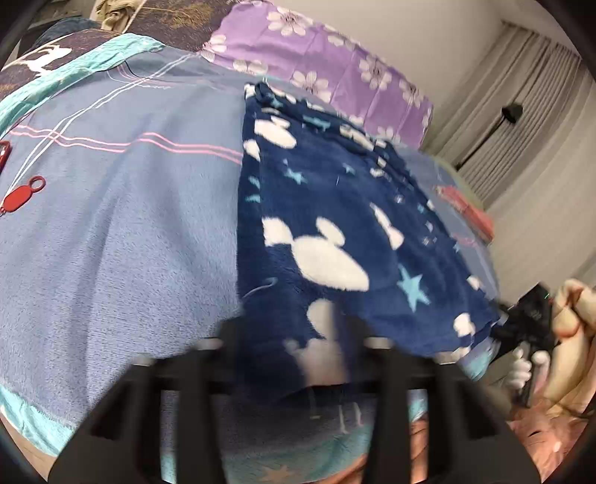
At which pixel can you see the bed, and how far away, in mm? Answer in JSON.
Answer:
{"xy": [130, 223], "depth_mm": 130}

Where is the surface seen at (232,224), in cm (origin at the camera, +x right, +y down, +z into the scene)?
(-4.8, -1.3, 17.2)

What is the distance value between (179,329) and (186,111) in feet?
0.954

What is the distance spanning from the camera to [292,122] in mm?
325

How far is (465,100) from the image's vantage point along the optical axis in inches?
45.43

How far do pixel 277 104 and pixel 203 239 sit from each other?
28.9cm

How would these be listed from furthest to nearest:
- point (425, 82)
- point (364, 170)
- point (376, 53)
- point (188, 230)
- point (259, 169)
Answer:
point (425, 82)
point (376, 53)
point (364, 170)
point (259, 169)
point (188, 230)

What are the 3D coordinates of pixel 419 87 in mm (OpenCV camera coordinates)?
(927, -1150, 1230)

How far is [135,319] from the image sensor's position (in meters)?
0.099

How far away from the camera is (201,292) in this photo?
12.9cm

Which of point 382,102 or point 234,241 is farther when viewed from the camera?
point 382,102

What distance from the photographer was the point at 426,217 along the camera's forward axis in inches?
13.78

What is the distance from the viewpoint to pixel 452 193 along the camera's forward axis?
2.393ft

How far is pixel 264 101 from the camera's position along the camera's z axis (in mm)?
318

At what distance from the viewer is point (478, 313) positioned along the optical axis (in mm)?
224

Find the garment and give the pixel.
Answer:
(335,231)

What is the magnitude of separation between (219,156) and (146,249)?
5.26 inches

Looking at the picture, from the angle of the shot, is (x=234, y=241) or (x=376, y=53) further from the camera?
(x=376, y=53)

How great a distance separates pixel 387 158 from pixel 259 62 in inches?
34.87
